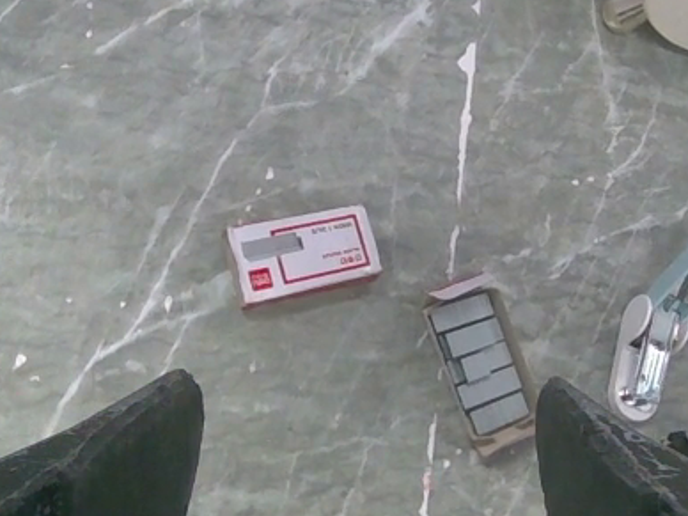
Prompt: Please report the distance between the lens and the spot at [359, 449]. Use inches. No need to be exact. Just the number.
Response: 14

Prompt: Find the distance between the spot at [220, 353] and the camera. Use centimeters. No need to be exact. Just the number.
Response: 36

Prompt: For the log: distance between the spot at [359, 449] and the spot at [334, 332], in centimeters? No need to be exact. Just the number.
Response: 6

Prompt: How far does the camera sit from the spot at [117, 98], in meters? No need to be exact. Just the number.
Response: 0.39

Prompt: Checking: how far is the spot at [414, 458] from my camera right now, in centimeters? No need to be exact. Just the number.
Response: 37

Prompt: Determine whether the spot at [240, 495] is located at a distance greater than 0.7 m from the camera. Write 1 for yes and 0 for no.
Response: 0

